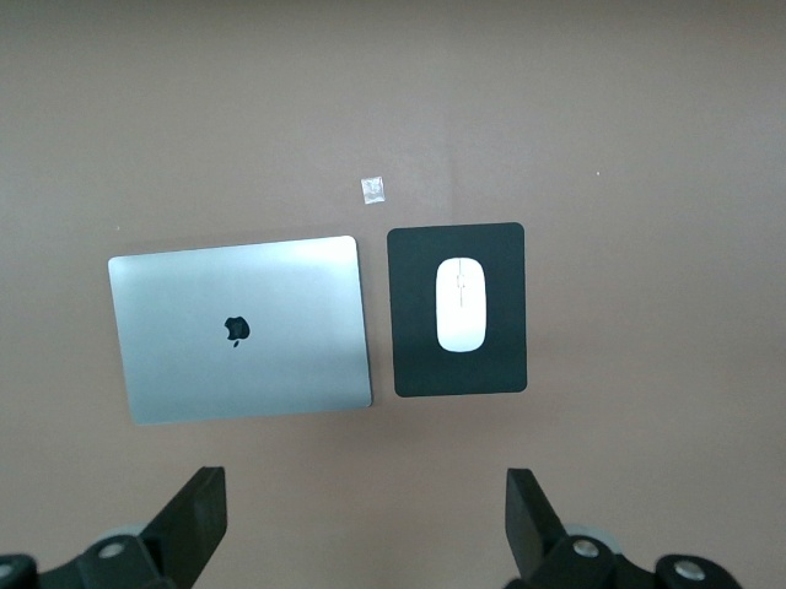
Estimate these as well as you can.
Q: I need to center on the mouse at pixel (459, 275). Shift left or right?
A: That's right.
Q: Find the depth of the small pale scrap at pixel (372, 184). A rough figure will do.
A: The camera is 0.56 m from the small pale scrap at pixel (372, 184).
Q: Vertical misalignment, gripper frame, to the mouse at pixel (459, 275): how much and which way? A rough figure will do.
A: A correction of 0.06 m up.
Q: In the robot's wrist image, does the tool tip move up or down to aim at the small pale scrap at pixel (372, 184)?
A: Up, toward the small pale scrap at pixel (372, 184).
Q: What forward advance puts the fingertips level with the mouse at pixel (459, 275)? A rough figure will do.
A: Roughly 0.41 m ahead of the tips.
